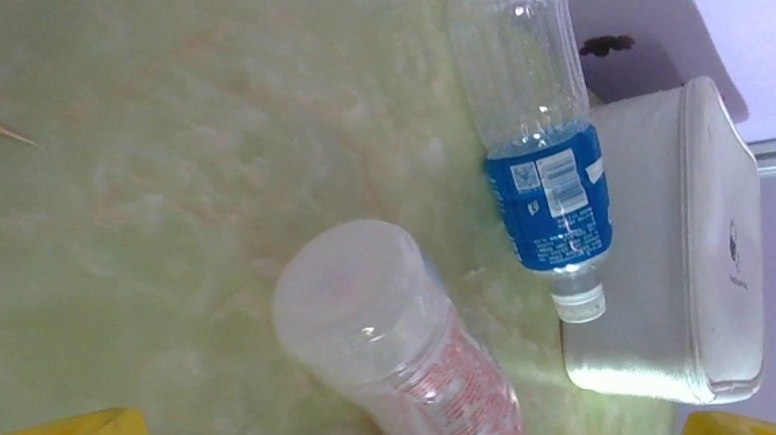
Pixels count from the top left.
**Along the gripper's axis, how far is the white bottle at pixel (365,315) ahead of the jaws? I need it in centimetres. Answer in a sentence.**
The forward distance from the fingertips along the gripper's pointing direction to the white bottle at pixel (365,315) is 5.8 cm.

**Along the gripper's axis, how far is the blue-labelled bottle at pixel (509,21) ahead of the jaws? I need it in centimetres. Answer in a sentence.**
The forward distance from the fingertips along the gripper's pointing direction to the blue-labelled bottle at pixel (509,21) is 22.1 cm.

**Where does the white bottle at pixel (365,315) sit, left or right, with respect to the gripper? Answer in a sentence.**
Measured against the claw, the white bottle at pixel (365,315) lies left.

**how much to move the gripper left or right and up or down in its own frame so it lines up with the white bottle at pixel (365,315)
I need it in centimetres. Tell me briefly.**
Shift 1.4 cm left and 2.5 cm down.

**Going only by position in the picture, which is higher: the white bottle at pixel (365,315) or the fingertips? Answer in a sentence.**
In the picture, the white bottle at pixel (365,315) appears higher than the fingertips.

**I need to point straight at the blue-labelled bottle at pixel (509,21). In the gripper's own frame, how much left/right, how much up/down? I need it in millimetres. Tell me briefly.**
The gripper should go 47 mm right and 37 mm up.

